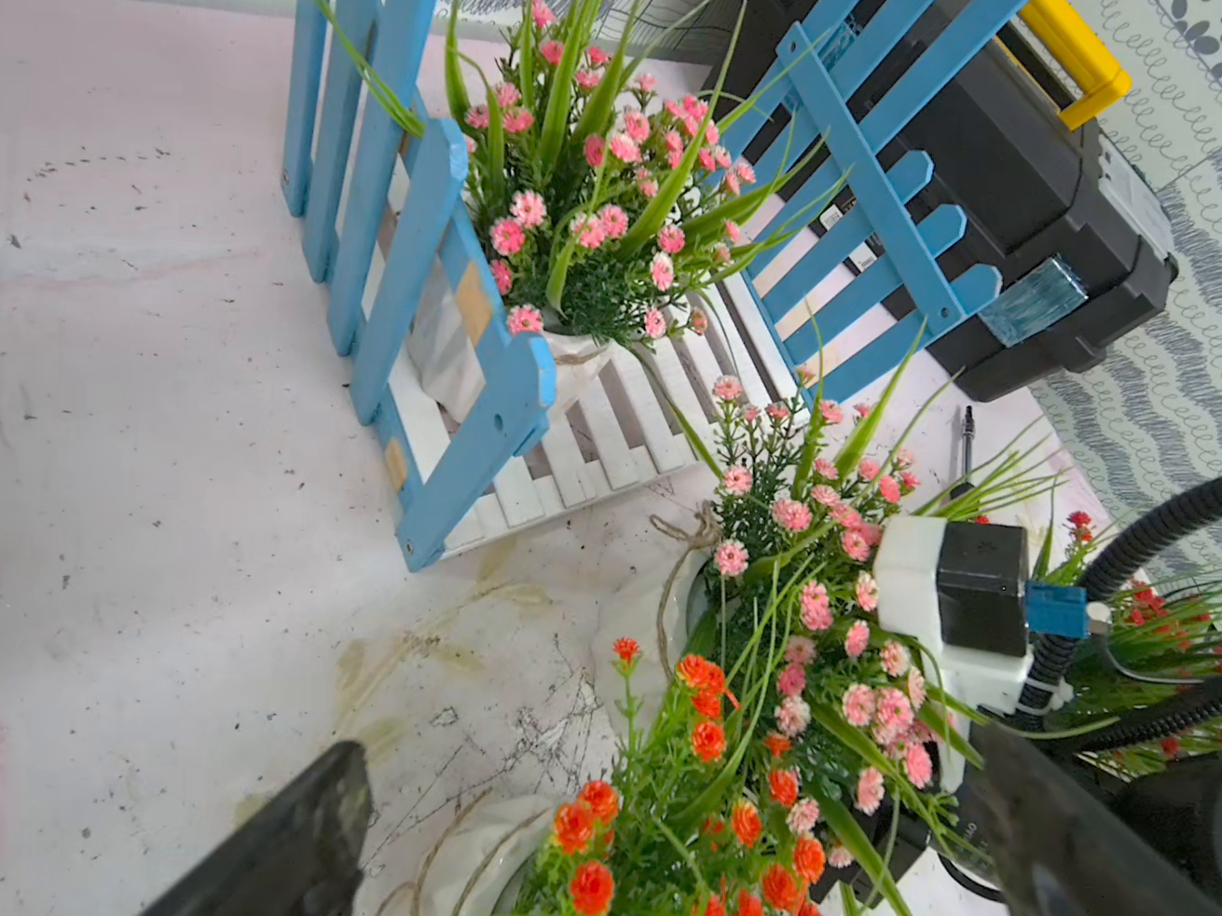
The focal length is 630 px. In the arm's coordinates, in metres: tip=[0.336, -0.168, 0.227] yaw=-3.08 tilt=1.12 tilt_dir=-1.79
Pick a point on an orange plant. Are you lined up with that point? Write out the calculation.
Orange plant: pixel (695, 882)
Going straight down, the gripper lands at: (418, 827)
Error right in the picture ≈ 0.042 m
Error up in the picture ≈ -0.015 m
Picture right, in the arm's axes = (cos(yaw), sin(yaw)) = (cos(-3.08), sin(-3.08)) = (-0.998, -0.062)
Picture up, in the arm's axes = (-sin(yaw), cos(yaw)) = (0.062, -0.998)
Move = error right * picture right + error up * picture up = 0.042 * (-0.998, -0.062) + (-0.015) * (0.062, -0.998) = (-0.043, 0.012) m
Goal = tip + move = (0.336, -0.168) + (-0.043, 0.012) = (0.293, -0.156) m
Length of the move = sqrt((-0.043)^2 + 0.012^2) = 0.045 m
Lined up (within 0.02 m)? 0.045 >= 0.02, so no
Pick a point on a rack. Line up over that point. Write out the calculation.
Rack: pixel (416, 264)
Going straight down, the gripper lands at: (418, 827)
Error right in the picture ≈ -0.056 m
Error up in the picture ≈ 0.154 m
Picture right, in the arm's axes = (cos(yaw), sin(yaw)) = (cos(-3.08), sin(-3.08)) = (-0.998, -0.062)
Picture up, in the arm's axes = (-sin(yaw), cos(yaw)) = (0.062, -0.998)
Move = error right * picture right + error up * picture up = -0.056 * (-0.998, -0.062) + 0.154 * (0.062, -0.998) = (0.065, -0.150) m
Goal = tip + move = (0.336, -0.168) + (0.065, -0.150) = (0.401, -0.318) m
Length of the move = sqrt(0.065^2 + (-0.150)^2) = 0.163 m
Lined up already (within 0.02 m)? 0.163 >= 0.02, so no
